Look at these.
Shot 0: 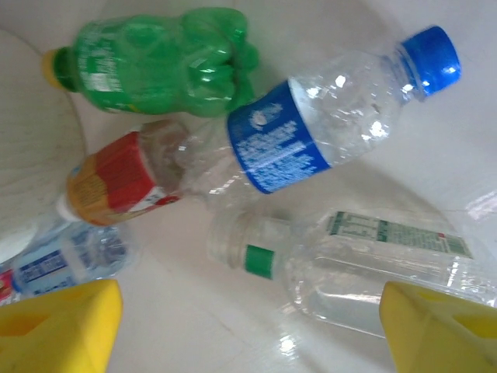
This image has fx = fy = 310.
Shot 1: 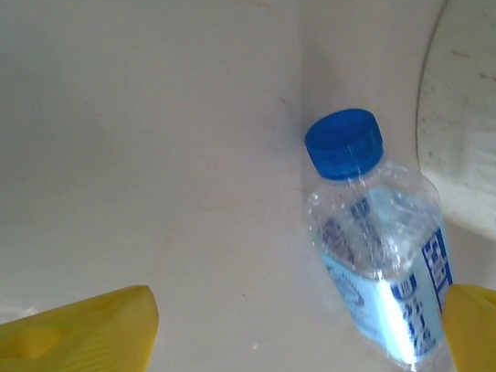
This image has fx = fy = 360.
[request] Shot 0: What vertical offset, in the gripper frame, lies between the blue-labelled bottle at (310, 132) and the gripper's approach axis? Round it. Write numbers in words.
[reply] Up: one inch
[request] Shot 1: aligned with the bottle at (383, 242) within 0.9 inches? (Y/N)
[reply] N
